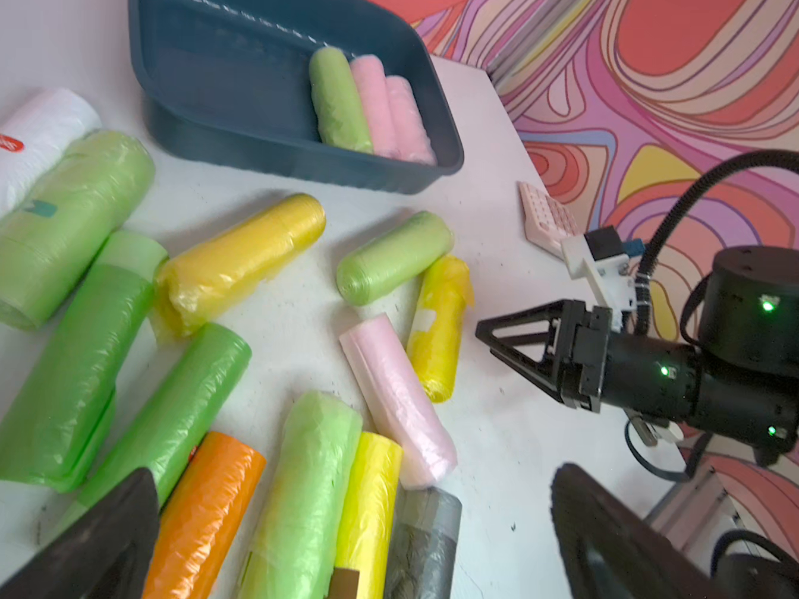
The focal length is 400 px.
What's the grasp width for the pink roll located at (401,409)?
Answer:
about 47 mm
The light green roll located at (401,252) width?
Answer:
about 49 mm
